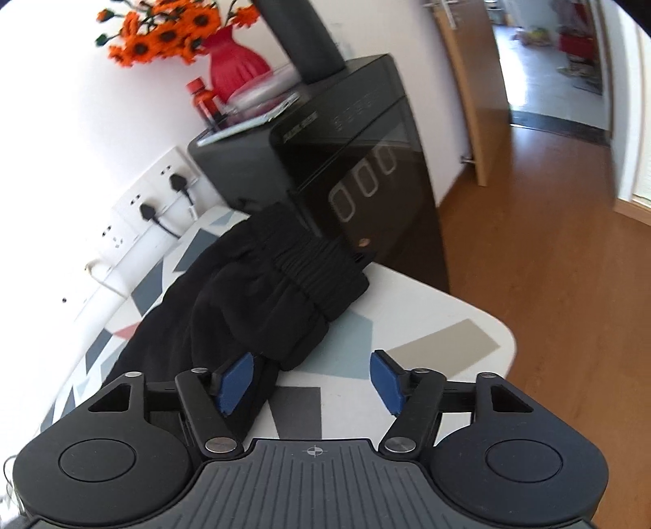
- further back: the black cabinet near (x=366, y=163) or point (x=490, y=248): point (x=490, y=248)
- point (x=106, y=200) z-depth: 471 millimeters
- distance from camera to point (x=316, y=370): 280 millimeters
